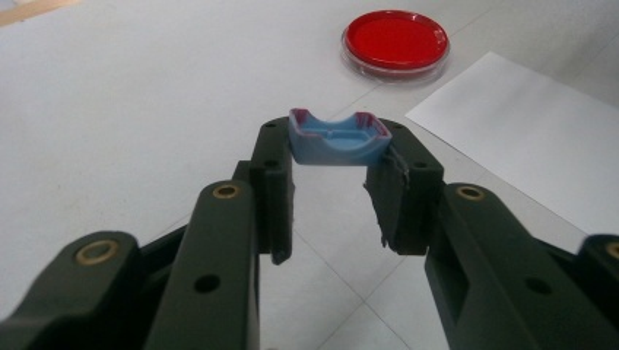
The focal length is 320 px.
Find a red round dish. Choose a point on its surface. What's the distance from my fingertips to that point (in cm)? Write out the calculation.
Where the fingertips would meet: pixel (323, 161), depth ≈ 10.8 cm
Red round dish: pixel (394, 40), depth ≈ 23.9 cm
Ahead = object depth - fingertip depth = 23.9 - 10.8 = 13.1 cm
Right of the fingertips ≈ 6.0 cm
Down from the fingertips ≈ -9.8 cm
Total distance = √(ahead² + right² + down²) = √(13.1² + 6.0² + (-9.8)²) = 17.4 cm
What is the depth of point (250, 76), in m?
0.24
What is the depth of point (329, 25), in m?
0.28
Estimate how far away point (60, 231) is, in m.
0.17
